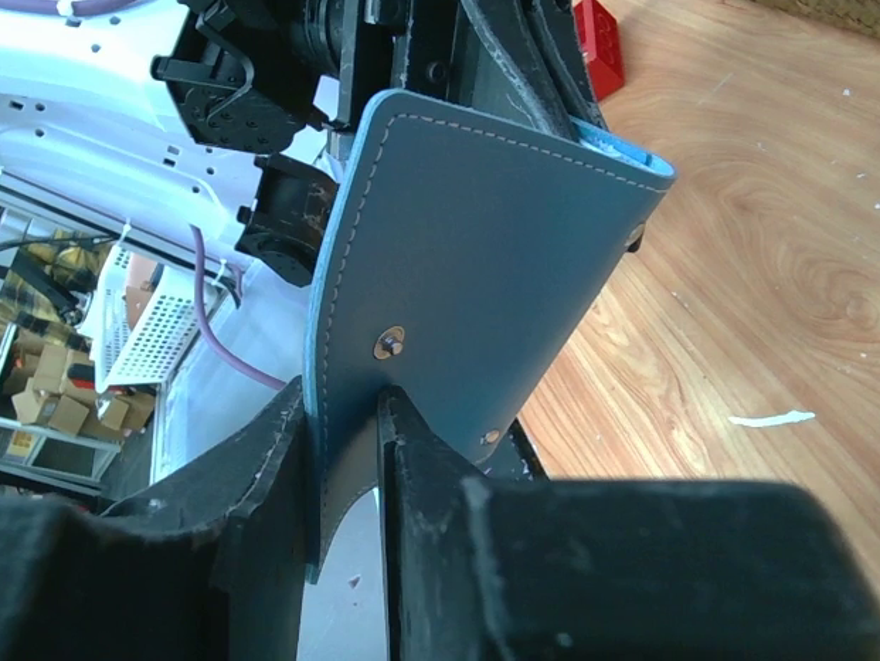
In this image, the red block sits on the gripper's right.
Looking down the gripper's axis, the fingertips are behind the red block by 13 inches.
